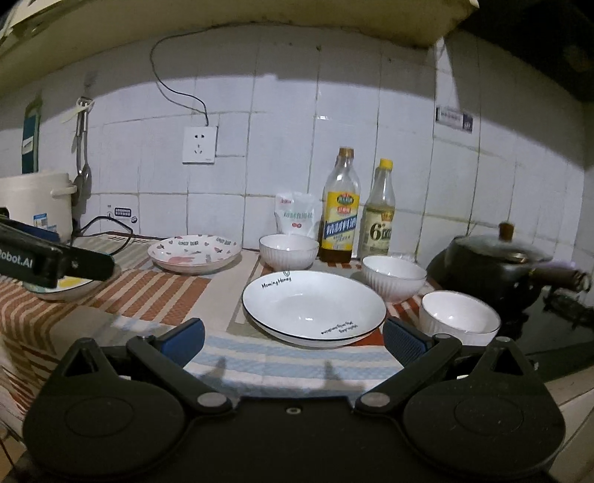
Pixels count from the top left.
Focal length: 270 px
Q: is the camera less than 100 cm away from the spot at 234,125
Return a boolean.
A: True
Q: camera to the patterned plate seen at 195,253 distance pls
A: Approx. 60.0 cm
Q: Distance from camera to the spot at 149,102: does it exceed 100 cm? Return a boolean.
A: False
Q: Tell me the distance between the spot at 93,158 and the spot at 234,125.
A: Approx. 45.2 cm
